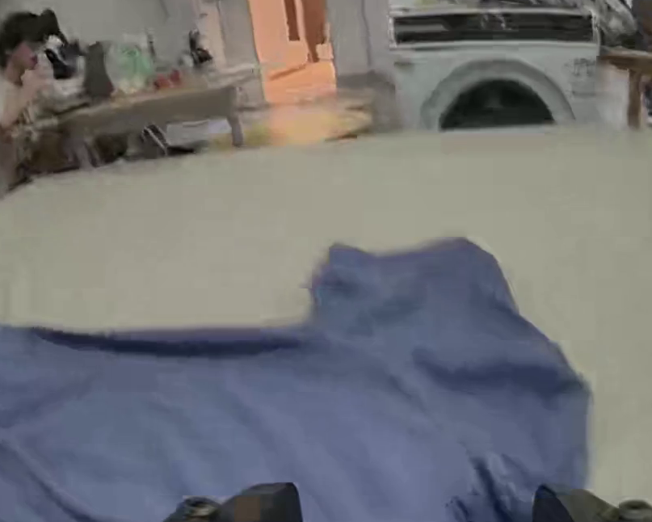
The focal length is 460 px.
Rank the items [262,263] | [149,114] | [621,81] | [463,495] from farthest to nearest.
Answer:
[149,114] → [621,81] → [262,263] → [463,495]

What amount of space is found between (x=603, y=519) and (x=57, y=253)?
2.616ft

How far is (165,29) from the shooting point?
5.503 meters

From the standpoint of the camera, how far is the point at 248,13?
5.803m

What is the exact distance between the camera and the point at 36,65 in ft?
5.205

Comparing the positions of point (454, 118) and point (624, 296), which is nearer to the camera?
point (624, 296)

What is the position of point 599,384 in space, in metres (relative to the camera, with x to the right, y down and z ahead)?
(0.189, 0.086, 0.274)

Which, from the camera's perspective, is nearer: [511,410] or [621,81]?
[511,410]

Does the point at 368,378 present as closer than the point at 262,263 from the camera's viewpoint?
Yes

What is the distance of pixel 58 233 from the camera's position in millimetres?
786

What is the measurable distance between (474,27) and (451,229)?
0.897 m

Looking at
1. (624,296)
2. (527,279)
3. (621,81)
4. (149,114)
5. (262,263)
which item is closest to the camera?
(624,296)

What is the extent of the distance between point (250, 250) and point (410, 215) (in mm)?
206

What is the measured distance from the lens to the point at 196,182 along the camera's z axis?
90.8cm

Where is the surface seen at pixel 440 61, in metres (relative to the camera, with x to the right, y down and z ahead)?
(0.305, -0.570, 1.199)

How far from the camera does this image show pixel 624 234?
445 mm

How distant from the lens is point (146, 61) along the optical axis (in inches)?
51.04

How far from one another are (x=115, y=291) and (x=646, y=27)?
162.5 cm

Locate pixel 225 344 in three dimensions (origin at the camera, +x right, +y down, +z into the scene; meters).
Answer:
(-0.085, 0.068, 0.376)

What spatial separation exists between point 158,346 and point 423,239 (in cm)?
30.0

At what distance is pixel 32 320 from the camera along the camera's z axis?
1.649 feet

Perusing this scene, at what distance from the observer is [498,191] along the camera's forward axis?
0.613 meters

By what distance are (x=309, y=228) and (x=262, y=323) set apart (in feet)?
0.670
